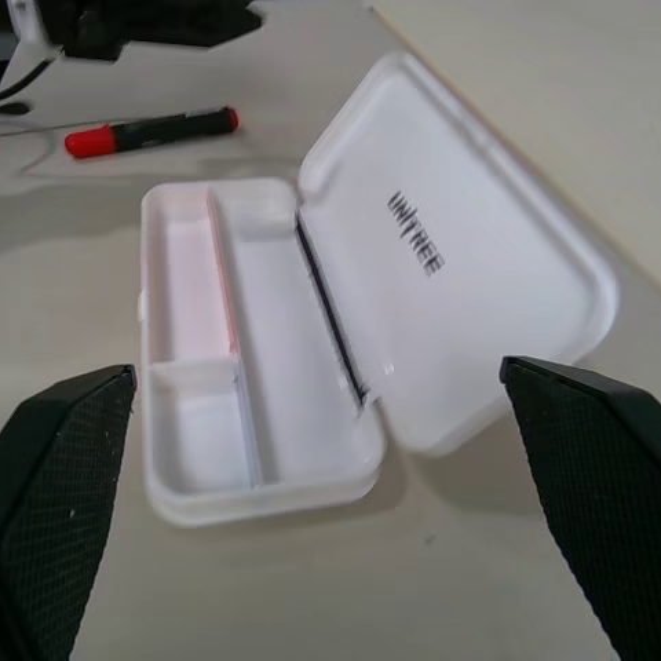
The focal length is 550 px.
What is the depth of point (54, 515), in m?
0.065
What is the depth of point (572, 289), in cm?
16.4
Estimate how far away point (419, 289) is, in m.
0.218
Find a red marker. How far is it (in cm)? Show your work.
Location: (150, 132)
Edges: (65, 148), (237, 117)
Apparent size = √((237 − 65)² + (148 − 117)²) = 175 px
True size ≈ 12.1 cm
Distance = focal length × true size ÷ apparent size = 550 × 12.1 ÷ 175 = 38.0 cm
